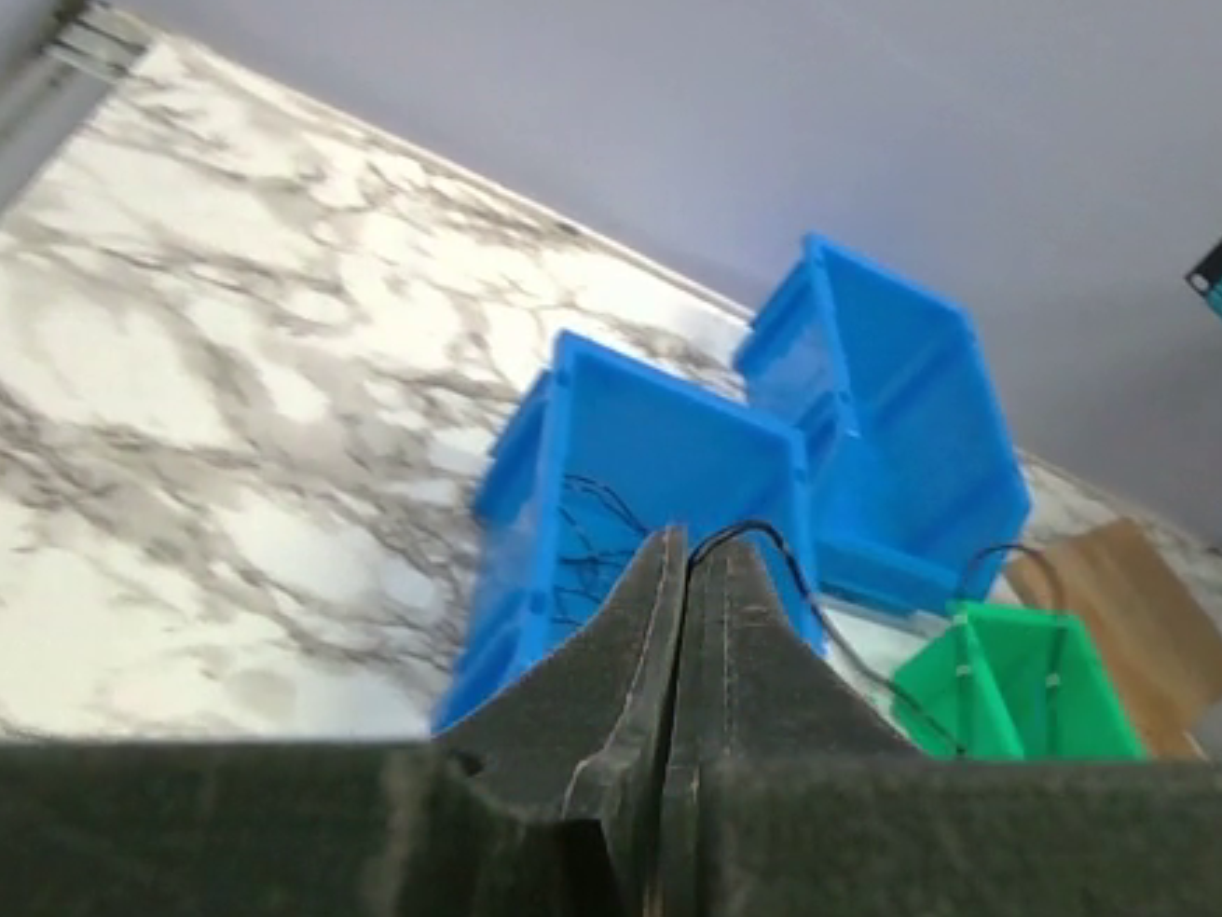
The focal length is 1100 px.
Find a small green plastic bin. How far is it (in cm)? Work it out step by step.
Location: (1019, 663)
Edges: (893, 680), (1108, 680)
Span in pixels = 1108 − 893 = 215 px
Real span ≈ 13.8 cm
Distance from the camera = focal length × real span ÷ span in pixels = 1100 × 13.8 ÷ 215 = 70.6 cm
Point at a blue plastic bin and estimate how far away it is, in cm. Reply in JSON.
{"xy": [915, 476], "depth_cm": 81.5}
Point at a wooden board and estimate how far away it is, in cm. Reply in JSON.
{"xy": [1170, 663], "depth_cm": 88.1}
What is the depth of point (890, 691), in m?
0.695
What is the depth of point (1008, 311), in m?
0.910
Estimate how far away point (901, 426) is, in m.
0.853
